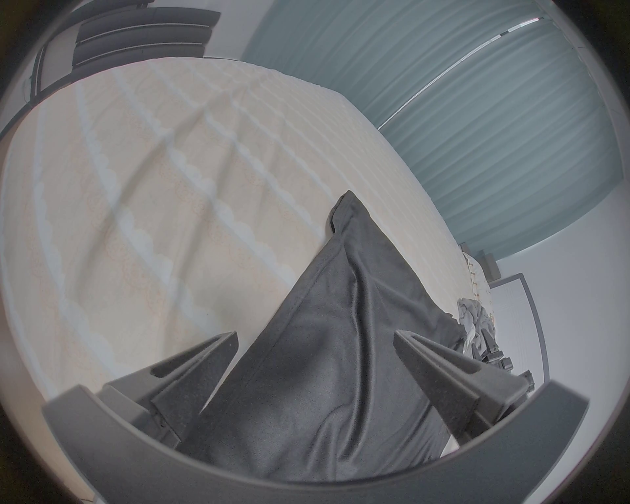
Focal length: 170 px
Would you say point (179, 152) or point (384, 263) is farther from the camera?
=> point (384, 263)
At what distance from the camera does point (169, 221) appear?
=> around 111 mm
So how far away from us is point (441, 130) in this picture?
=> around 908 mm
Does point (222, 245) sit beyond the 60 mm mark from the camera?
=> yes
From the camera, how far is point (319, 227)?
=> around 210 mm
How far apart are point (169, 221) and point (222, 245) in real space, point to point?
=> around 49 mm
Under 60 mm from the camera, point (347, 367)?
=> no
